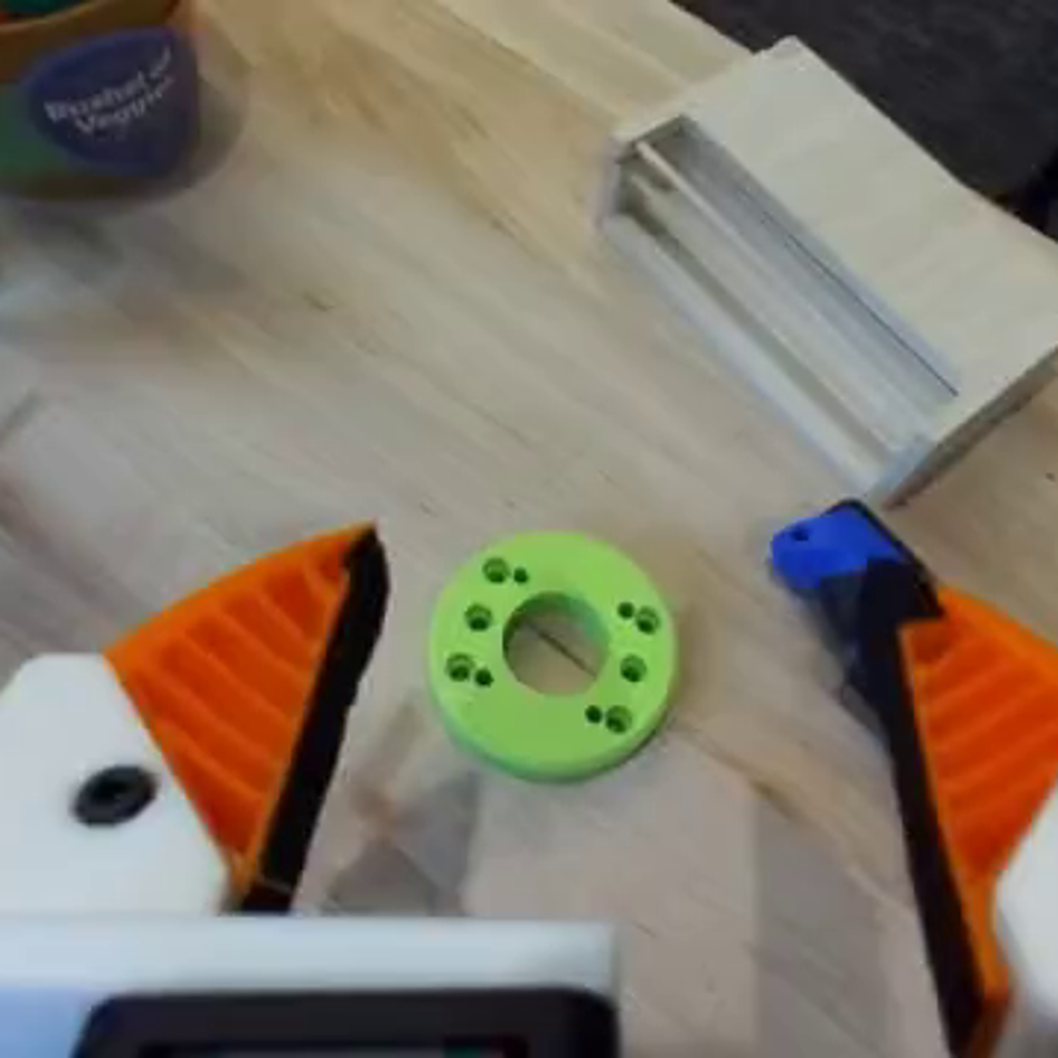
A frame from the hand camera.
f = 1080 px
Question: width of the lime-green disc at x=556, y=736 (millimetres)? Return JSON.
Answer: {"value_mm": 85}

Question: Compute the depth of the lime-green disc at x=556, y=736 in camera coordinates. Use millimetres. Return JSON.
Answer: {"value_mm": 362}

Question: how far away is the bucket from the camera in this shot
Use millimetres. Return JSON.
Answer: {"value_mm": 390}

